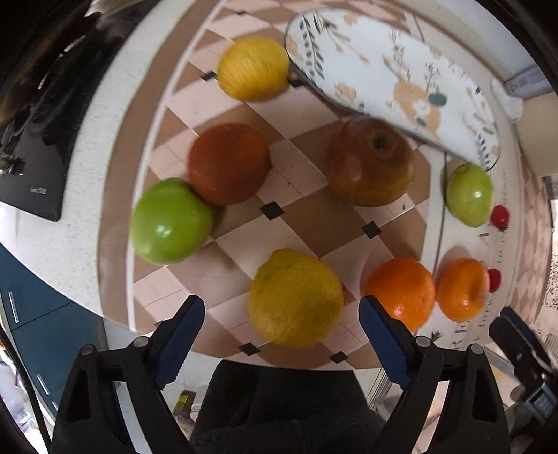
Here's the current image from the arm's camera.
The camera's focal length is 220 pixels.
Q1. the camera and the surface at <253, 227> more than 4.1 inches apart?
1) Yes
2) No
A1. 1

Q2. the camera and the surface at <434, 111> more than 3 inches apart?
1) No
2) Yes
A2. 2

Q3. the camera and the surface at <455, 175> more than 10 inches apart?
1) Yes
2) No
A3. 2

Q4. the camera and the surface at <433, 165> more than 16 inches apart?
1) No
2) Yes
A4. 1

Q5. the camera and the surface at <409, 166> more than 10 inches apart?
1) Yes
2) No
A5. 2

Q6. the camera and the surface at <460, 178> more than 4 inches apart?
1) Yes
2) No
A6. 1

